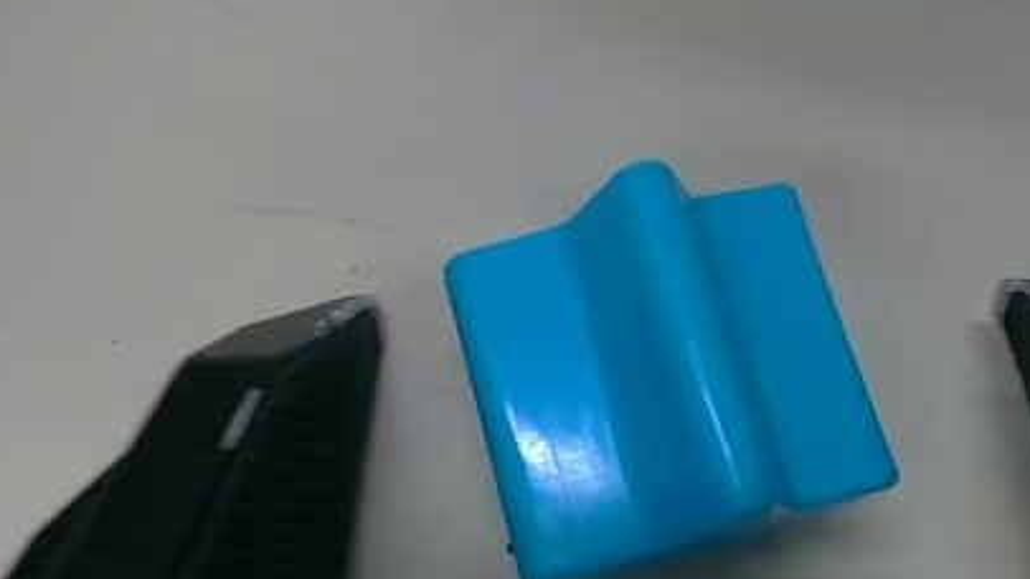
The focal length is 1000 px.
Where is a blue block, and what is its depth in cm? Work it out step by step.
Pixel: (663, 372)
Endpoints: (603, 185), (713, 539)
Size in the image = √((713 - 603)² + (539 - 185)²) = 371 px
Physical size ≈ 3.1 cm
Distance = focal length · physical size / size in the image = 1000 · 3.1 / 371 = 8.4 cm
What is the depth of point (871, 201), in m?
0.110
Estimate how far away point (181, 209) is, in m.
0.108
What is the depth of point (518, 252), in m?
0.091
